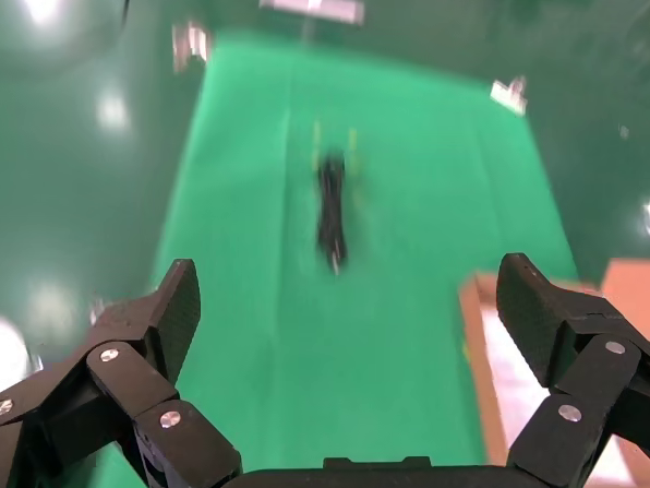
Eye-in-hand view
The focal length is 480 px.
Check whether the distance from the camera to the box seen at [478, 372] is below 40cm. no
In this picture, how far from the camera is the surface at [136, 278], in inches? 20in
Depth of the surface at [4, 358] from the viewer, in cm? 45cm
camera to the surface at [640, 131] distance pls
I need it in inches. 36in
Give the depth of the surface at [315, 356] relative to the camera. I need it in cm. 52cm
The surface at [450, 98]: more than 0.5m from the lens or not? yes
